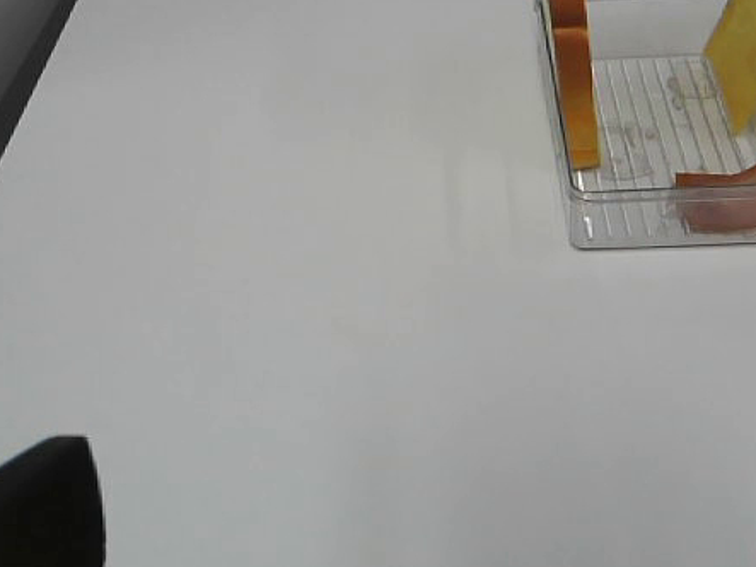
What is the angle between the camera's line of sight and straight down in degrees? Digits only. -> 40
